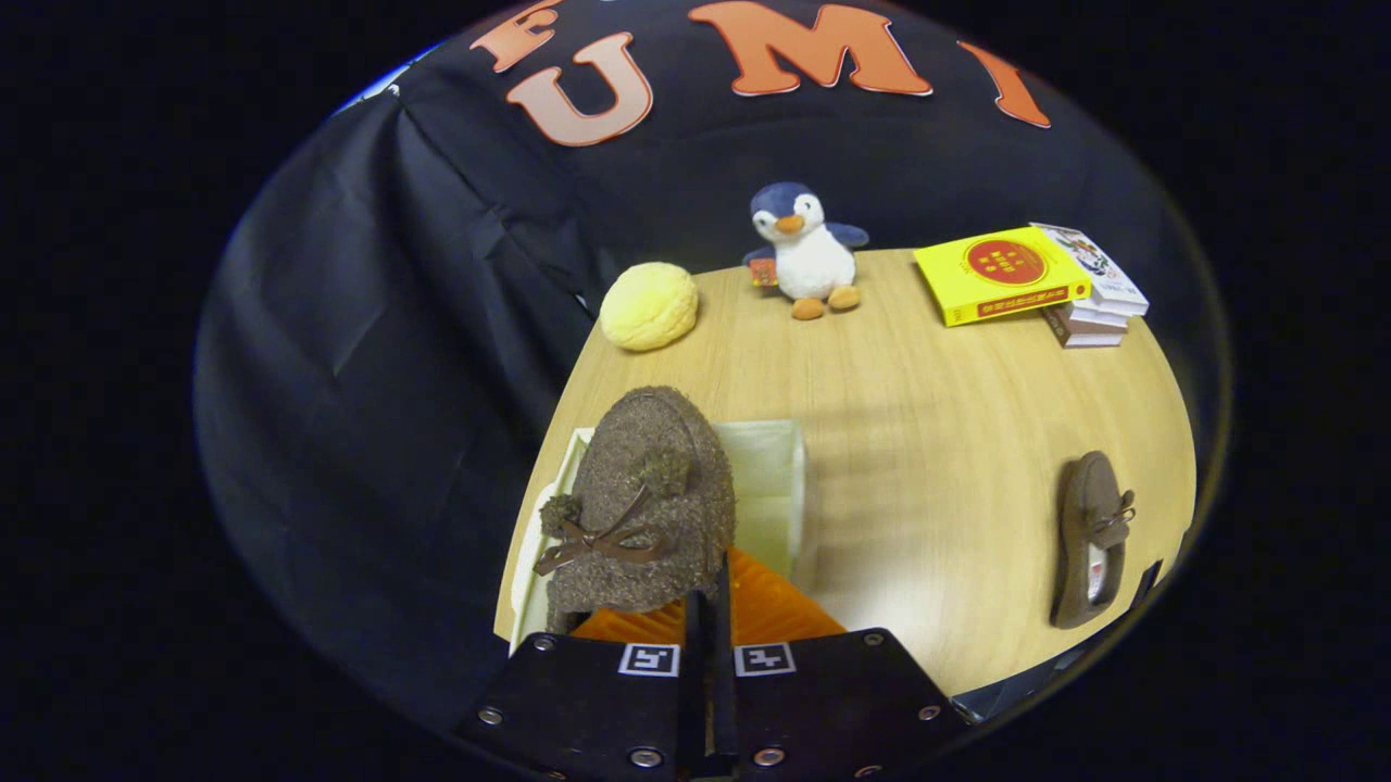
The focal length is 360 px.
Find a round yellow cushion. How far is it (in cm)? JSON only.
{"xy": [649, 306], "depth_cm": 49.3}
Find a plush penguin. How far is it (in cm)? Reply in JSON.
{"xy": [805, 252], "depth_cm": 41.9}
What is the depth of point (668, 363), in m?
0.529
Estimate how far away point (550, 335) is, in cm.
94.0
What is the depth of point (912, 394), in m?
0.364
